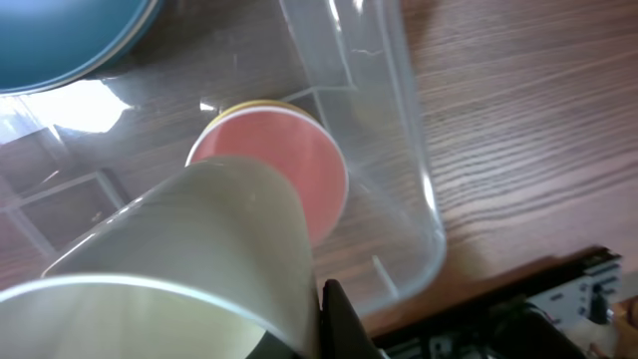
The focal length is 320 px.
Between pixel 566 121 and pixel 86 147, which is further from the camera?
pixel 566 121

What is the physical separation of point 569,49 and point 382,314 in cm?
30.3

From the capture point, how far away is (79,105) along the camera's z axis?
0.719ft

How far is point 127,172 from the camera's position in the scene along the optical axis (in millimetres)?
241

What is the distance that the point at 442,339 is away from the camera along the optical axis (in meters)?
0.335

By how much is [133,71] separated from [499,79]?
0.935 feet

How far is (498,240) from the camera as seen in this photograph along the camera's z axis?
338 millimetres

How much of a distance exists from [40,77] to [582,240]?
0.500 meters

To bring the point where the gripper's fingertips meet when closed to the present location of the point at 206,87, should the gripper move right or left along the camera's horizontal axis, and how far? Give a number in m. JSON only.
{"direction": "left", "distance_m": 0.080}

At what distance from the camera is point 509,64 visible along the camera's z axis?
0.883 feet

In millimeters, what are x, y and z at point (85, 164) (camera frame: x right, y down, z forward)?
(-171, -12, 233)

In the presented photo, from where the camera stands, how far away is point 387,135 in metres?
0.272

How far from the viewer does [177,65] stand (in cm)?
22.2

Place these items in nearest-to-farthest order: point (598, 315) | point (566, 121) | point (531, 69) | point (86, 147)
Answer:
point (86, 147) → point (531, 69) → point (566, 121) → point (598, 315)

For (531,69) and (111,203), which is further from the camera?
(531,69)

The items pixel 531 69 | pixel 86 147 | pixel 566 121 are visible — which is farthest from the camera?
pixel 566 121

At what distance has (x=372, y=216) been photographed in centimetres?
29.7

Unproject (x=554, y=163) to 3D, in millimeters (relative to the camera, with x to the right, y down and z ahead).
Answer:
(231, -17, 316)

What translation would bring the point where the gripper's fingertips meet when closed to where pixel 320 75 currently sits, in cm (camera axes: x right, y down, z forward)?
(0.2, -11.3, 14.8)

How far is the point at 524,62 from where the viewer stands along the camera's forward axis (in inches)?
10.67

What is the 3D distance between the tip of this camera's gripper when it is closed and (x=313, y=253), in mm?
207

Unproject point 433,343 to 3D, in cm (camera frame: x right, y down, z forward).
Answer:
(11.8, 17.0, 33.5)

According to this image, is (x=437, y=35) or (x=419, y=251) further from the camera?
(x=419, y=251)

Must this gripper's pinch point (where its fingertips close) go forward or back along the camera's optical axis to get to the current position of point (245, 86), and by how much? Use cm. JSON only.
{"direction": "forward", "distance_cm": 14.0}

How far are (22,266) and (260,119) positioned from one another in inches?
8.94

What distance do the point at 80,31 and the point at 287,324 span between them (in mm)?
224

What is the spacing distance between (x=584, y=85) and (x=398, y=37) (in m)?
0.188
